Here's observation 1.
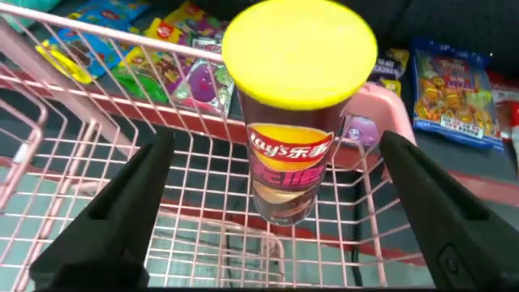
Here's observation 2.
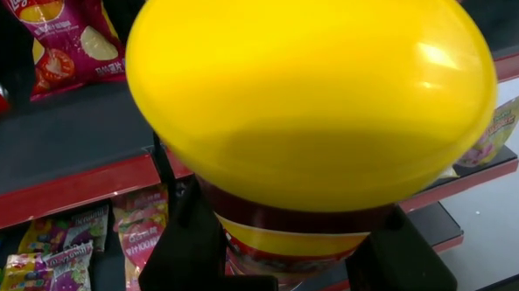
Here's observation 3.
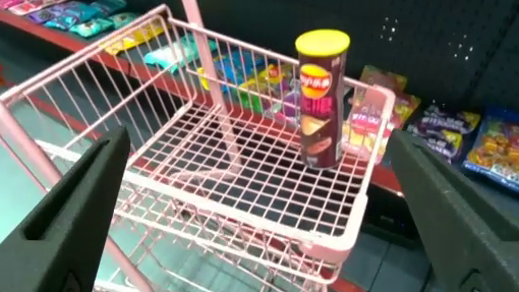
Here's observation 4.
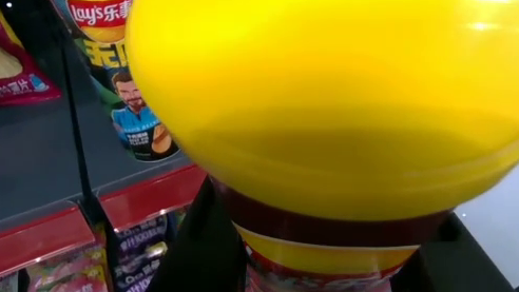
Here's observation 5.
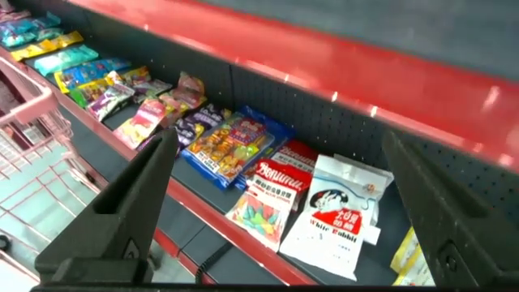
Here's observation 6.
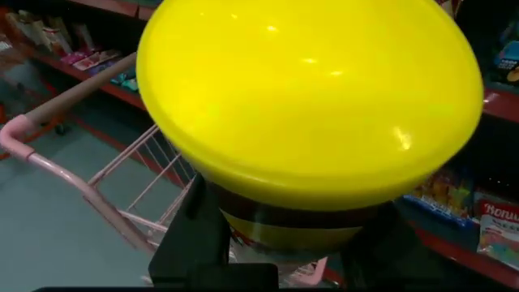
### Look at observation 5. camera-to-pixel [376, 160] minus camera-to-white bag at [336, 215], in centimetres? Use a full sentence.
Taking the white bag at [336, 215] as the reference, pixel [376, 160] is farther away by 10.7 cm.

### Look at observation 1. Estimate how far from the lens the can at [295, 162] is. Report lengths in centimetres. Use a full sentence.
The can at [295, 162] lies at roughly 14.7 cm from the camera.

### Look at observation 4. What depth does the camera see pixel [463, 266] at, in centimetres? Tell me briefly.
The range from the camera to pixel [463, 266] is 7.0 cm.

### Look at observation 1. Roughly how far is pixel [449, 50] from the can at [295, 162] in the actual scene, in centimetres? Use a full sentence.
A string stretched from pixel [449, 50] to the can at [295, 162] would measure 58.2 cm.

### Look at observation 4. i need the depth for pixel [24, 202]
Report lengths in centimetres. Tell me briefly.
Pixel [24, 202] sits 32.0 cm from the camera.

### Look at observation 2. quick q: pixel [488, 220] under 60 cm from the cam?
Nope

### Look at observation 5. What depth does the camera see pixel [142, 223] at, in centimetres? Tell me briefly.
Looking through the camera, pixel [142, 223] is about 8.9 cm away.

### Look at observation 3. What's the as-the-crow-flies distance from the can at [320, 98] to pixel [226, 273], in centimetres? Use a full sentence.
Pixel [226, 273] lies at a distance from the can at [320, 98] of about 71.4 cm.

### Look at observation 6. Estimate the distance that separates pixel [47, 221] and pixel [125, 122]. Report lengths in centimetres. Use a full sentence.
The vector from pixel [47, 221] to pixel [125, 122] has a length of 70.5 cm.

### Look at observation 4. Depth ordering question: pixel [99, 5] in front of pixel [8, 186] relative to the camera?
Yep

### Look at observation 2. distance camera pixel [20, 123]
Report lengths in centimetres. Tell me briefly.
The camera is separated from pixel [20, 123] by 40.2 cm.

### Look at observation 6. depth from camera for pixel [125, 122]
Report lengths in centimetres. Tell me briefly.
The depth at pixel [125, 122] is 173.3 cm.

